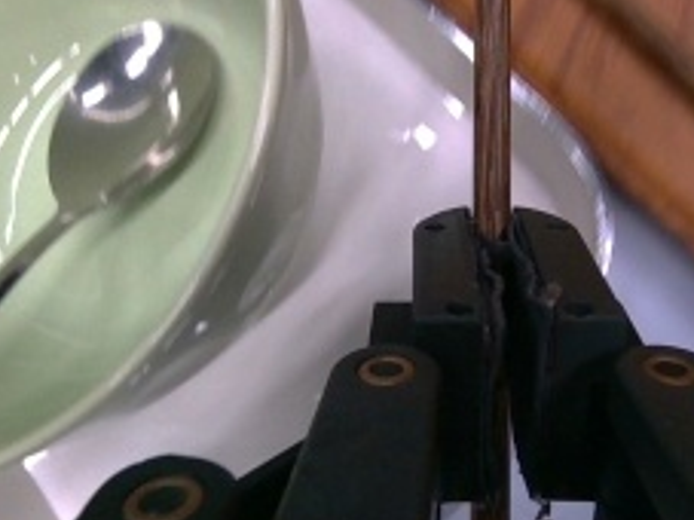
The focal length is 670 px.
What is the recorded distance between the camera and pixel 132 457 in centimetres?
16.2

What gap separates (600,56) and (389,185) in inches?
2.13

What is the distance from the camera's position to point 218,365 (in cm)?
15.8

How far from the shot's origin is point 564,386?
7.7cm

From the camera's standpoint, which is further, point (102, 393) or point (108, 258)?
point (108, 258)

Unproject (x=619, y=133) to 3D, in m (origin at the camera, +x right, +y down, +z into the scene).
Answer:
(0.058, -0.027, 0.134)

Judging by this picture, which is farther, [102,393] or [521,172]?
[521,172]

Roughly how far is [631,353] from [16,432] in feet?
0.283

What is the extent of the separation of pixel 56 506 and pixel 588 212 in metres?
0.140

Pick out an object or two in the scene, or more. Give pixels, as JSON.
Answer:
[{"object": "clear plate", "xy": [423, 160]}]

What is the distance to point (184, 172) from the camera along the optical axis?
158 mm

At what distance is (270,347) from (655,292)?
8.5cm

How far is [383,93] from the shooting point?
0.154 m

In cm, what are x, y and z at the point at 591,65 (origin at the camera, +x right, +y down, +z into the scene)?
(5.3, -4.2, 13.8)

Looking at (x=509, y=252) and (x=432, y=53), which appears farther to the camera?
(x=432, y=53)

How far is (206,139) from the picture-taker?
156mm

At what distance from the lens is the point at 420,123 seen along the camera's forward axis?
15.0 centimetres

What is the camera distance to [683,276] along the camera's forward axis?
0.422 feet
